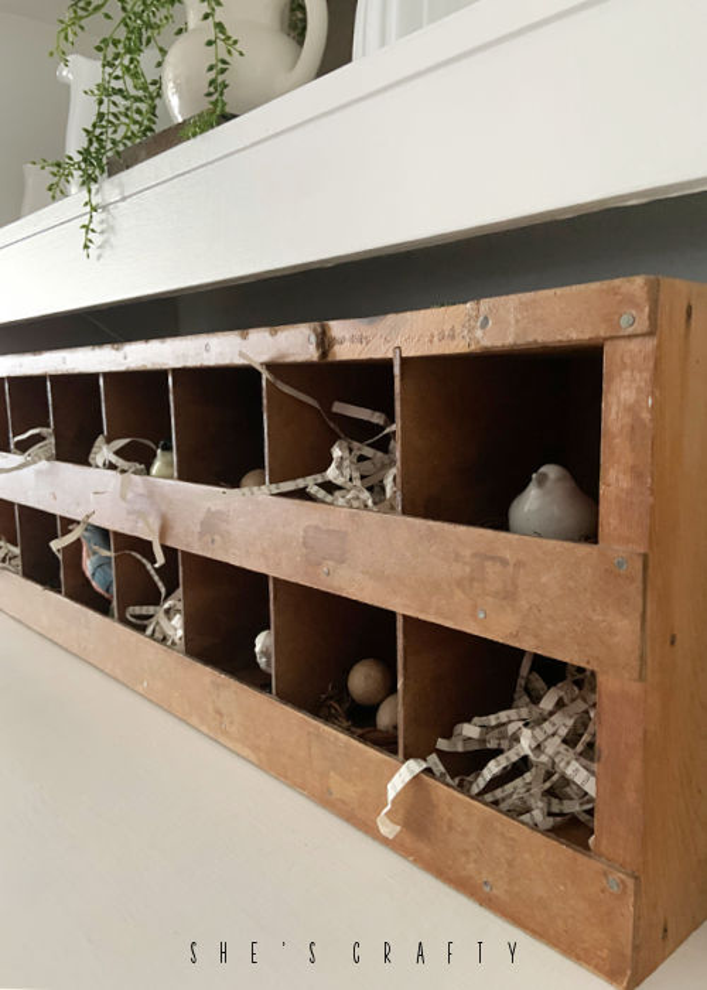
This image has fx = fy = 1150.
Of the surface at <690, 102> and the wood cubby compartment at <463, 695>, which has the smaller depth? surface at <690, 102>
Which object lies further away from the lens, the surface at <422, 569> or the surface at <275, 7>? surface at <275, 7>
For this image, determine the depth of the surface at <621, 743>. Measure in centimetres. 52.3
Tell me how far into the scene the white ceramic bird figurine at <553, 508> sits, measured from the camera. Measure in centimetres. 57.6
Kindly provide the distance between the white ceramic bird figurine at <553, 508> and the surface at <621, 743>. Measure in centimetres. 12.1
